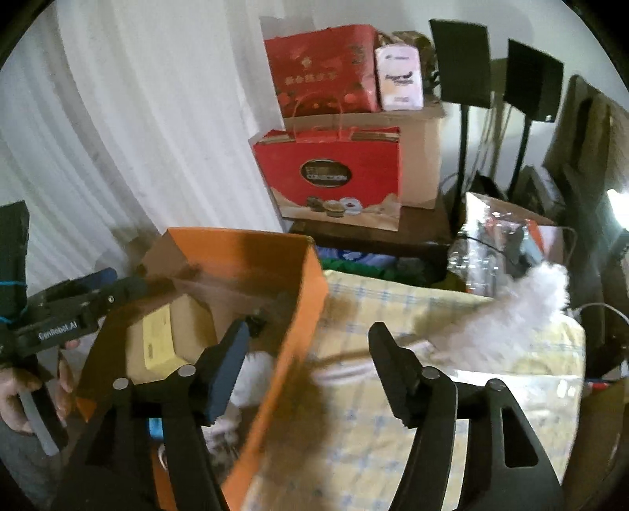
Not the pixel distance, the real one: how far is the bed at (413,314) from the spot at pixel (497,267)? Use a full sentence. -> The distance from the bed at (413,314) to the spot at pixel (497,267) is 32.8 cm.
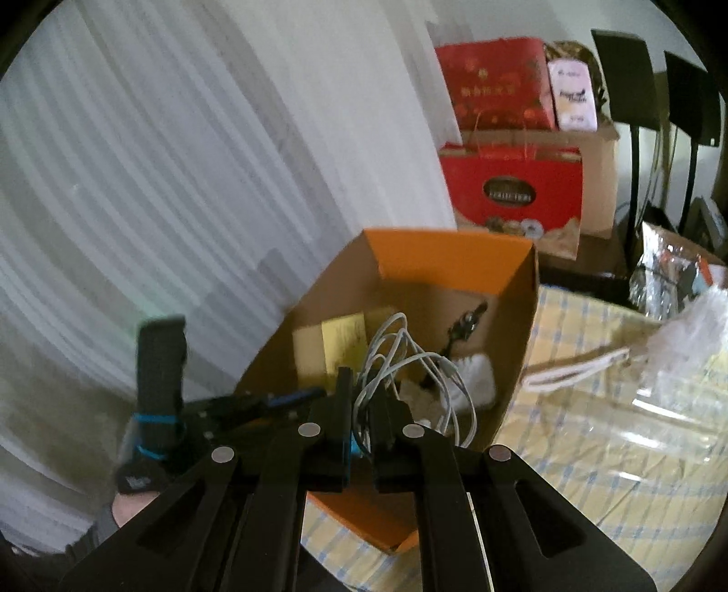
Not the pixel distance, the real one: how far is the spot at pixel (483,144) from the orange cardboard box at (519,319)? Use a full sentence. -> The distance from the spot at pixel (483,144) to the orange cardboard box at (519,319) is 42.4 cm.
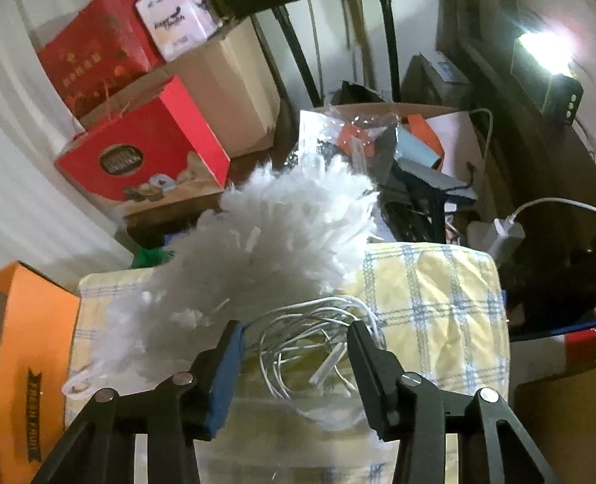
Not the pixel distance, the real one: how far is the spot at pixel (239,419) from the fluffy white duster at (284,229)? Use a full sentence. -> The distance from the spot at pixel (239,419) to the fluffy white duster at (284,229) is 12.3 cm.
